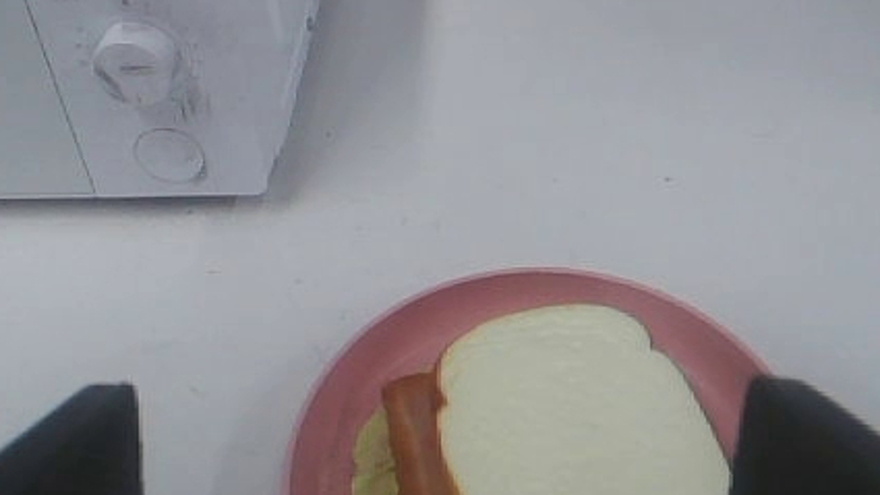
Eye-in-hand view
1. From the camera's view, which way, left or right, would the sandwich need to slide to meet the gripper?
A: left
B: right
A: left
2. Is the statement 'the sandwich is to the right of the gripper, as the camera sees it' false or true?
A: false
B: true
B: true
